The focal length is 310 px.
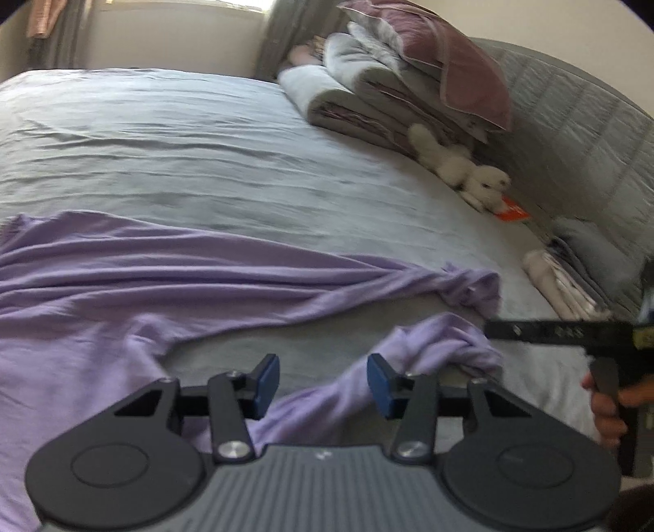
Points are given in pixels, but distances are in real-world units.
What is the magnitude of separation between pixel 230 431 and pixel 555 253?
601 mm

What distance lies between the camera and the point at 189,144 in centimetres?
42.3

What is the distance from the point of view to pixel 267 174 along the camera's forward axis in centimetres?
42.6

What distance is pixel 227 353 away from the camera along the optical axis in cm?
19.4

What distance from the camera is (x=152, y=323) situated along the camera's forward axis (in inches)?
7.05

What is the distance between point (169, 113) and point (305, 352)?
1.993 feet

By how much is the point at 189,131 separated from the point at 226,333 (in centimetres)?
44.7

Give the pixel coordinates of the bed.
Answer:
(204, 155)

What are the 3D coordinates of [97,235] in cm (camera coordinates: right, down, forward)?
(-20.2, -4.7, 21.8)

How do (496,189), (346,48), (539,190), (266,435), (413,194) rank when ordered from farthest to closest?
1. (346,48)
2. (539,190)
3. (496,189)
4. (413,194)
5. (266,435)

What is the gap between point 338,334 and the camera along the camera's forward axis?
243 mm

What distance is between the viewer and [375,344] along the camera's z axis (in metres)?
0.250

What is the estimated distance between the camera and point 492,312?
33.1 centimetres

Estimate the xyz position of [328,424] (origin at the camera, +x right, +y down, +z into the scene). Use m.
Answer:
(0.003, 0.082, 0.172)

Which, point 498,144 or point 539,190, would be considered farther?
point 498,144

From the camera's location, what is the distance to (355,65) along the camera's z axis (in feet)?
2.290

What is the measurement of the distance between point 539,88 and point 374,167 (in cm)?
84.0

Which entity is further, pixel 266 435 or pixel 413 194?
pixel 413 194
